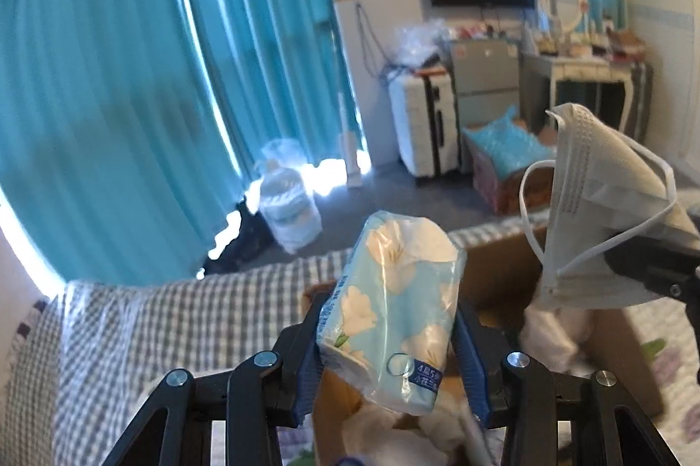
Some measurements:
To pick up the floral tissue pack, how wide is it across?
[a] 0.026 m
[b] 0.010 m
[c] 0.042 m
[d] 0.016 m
c
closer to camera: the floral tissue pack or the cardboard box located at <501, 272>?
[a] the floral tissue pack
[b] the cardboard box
a
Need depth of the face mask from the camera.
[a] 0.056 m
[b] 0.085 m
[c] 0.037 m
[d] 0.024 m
b
